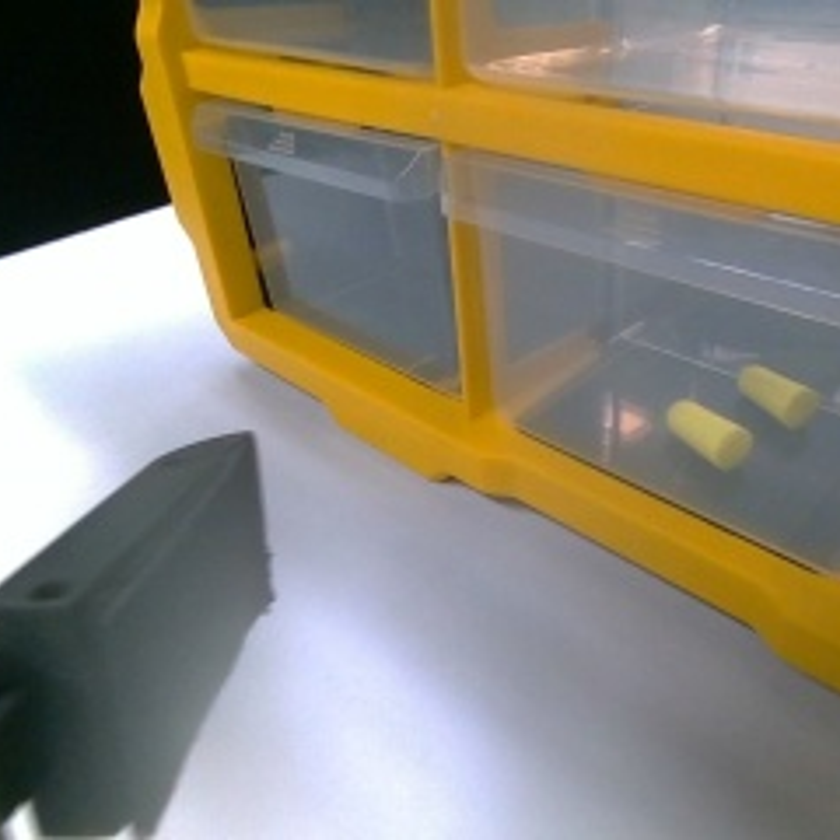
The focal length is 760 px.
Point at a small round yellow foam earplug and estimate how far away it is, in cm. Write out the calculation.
Pixel: (705, 428)
Opposite edges: (668, 410), (743, 455)
Size in the image = √((743 − 668)² + (455 − 410)²) = 87 px
Real size ≈ 2.0 cm
Distance from the camera = focal length × real size / size in the image = 760 × 2.0 / 87 = 17.5 cm
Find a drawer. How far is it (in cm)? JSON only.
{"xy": [719, 334], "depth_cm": 16.4}
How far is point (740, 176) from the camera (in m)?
0.137
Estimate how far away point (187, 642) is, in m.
0.075
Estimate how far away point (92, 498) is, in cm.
24.5
